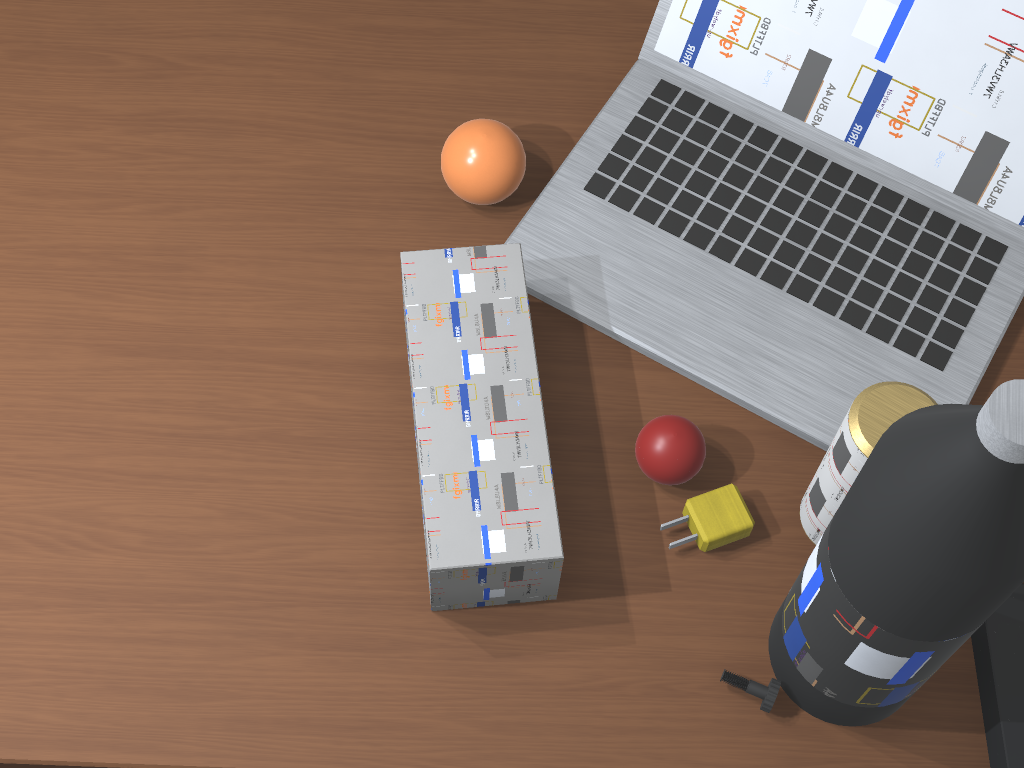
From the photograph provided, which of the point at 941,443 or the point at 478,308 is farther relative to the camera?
the point at 478,308

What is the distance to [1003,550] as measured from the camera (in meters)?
0.625

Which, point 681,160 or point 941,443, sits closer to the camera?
point 941,443

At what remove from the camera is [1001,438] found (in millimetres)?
584

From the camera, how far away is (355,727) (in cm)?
83.1

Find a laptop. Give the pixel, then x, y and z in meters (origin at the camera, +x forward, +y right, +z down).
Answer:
(800, 201), at (0.994, 0.194, -0.123)

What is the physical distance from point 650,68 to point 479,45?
0.125m

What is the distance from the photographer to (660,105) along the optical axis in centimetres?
102.8

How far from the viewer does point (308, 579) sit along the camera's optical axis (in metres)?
0.871

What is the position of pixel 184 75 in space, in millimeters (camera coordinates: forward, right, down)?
(1042, -231, -218)

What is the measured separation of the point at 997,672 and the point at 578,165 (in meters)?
0.422

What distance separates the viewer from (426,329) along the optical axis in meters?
0.873

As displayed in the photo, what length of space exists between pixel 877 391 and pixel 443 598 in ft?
0.883

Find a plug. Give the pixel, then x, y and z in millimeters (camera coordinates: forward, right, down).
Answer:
(714, 519), at (877, 120, 81)

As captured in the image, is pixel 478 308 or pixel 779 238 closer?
pixel 478 308

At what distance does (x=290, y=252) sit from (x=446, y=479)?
0.232 meters

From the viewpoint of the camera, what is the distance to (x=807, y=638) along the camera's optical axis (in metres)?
0.781

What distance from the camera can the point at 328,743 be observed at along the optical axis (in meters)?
0.826

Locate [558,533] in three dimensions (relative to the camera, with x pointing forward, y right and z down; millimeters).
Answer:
(816, 26, 83)
